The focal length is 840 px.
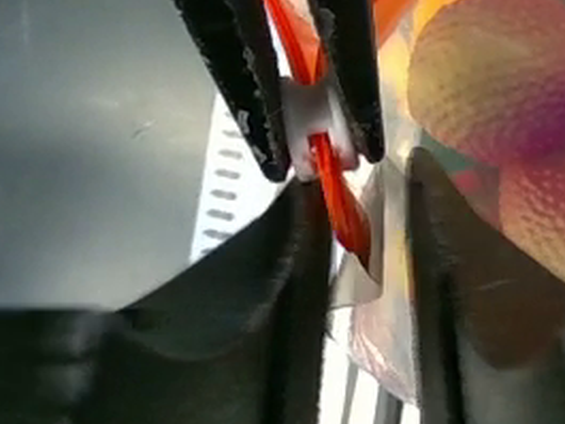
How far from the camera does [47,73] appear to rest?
561 millimetres

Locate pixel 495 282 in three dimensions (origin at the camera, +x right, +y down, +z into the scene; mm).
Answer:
(23, 8, 91)

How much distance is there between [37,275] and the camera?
1.829 feet

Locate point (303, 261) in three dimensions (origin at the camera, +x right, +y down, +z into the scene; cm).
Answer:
(0.3, 0.6, 10.2)

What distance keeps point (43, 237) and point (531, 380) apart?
0.538 metres

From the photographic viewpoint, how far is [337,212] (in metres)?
0.128

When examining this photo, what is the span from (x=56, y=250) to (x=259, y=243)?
462 millimetres

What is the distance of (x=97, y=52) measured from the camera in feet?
1.754

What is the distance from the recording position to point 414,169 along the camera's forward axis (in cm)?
13.8

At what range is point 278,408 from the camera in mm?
70

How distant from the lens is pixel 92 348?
1.49 inches

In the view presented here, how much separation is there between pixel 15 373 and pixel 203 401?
0.60 inches

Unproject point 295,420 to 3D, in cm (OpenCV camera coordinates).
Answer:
(0.1, 1.9, 8.2)

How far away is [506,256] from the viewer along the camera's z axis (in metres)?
0.099

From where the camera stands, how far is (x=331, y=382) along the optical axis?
1.400 feet
